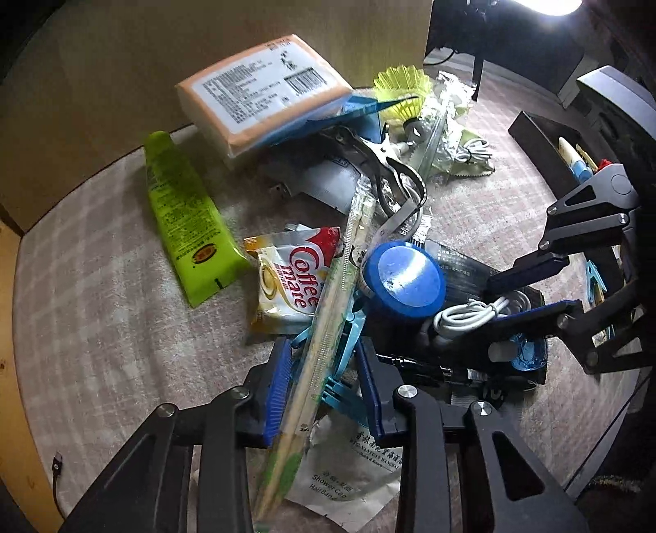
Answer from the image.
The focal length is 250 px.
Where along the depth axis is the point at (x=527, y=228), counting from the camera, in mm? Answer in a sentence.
The point at (x=527, y=228) has a depth from the camera of 182 millimeters.
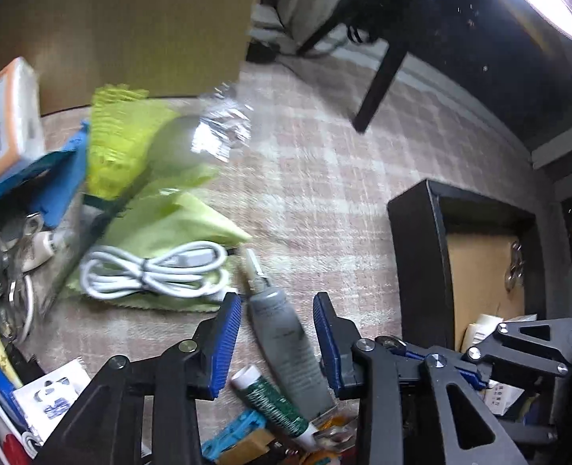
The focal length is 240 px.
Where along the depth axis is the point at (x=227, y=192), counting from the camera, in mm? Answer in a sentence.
The point at (x=227, y=192) has a depth from the camera of 138 millimeters.
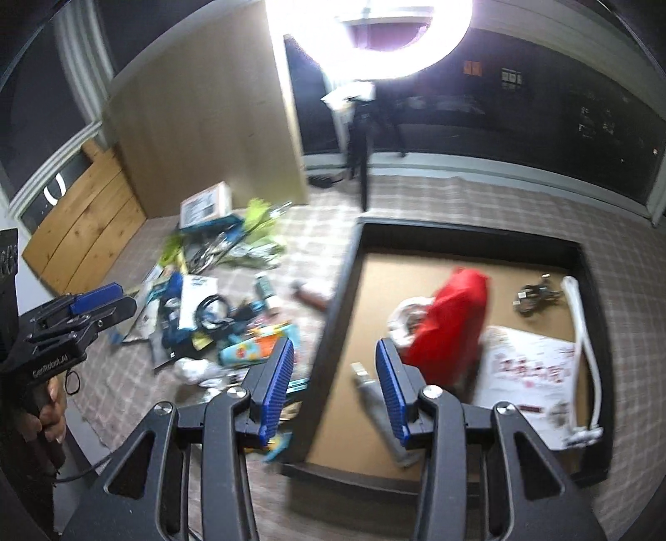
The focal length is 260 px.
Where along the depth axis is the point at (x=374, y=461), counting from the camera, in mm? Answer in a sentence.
The point at (x=374, y=461) has a depth from the camera of 199 millimeters.
